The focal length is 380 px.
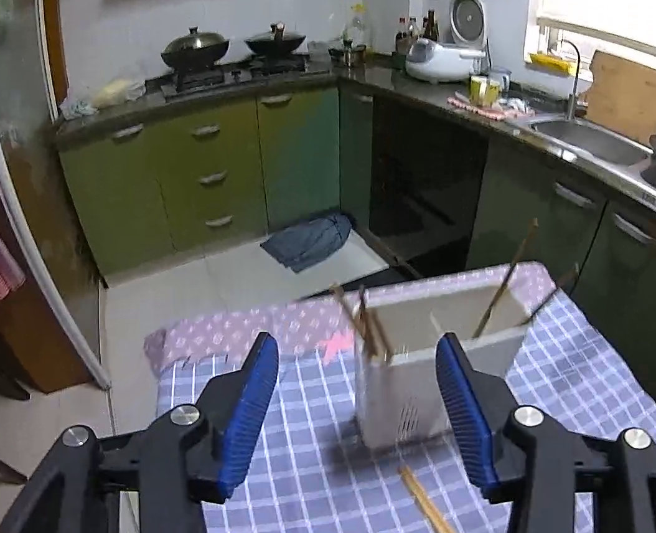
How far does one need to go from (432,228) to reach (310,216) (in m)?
0.806

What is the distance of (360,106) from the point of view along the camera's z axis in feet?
5.058

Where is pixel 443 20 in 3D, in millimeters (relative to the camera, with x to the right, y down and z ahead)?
(560, -1226, 1566)

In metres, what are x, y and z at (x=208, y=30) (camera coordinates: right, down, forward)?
(-0.660, -1.235, 1.682)

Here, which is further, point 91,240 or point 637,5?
point 91,240

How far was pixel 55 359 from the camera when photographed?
1.122m

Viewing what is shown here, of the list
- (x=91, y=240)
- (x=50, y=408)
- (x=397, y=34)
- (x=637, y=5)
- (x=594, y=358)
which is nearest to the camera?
(x=594, y=358)

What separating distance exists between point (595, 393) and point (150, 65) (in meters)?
2.161

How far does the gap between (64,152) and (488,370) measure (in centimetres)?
162.5

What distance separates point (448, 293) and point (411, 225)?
124.5cm

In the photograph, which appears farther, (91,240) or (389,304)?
(91,240)

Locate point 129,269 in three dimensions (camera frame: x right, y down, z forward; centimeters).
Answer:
(-97.0, 2.3, 169.0)

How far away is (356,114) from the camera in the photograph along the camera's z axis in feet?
5.246

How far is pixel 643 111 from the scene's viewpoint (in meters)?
0.885

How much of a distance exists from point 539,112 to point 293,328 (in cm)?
117.7

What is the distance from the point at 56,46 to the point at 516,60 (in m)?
2.141

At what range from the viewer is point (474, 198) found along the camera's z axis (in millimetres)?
1145

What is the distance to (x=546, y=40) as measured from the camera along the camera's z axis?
123.0 cm

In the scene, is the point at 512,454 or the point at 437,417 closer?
the point at 512,454

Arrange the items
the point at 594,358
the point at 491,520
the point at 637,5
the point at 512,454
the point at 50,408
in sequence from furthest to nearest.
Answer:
the point at 50,408
the point at 637,5
the point at 594,358
the point at 491,520
the point at 512,454

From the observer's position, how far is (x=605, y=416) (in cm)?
35.1

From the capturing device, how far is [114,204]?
1.469 meters

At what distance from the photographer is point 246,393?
3.67 inches
